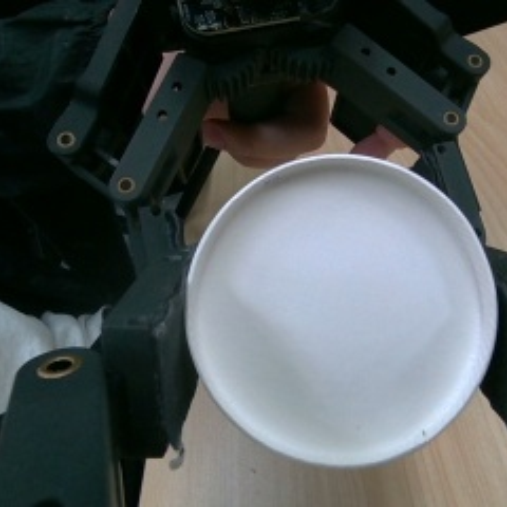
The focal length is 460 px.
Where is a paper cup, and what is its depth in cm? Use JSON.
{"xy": [343, 313], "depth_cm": 8.0}
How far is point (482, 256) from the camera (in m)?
0.08
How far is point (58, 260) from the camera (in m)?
0.38
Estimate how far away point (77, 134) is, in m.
0.14
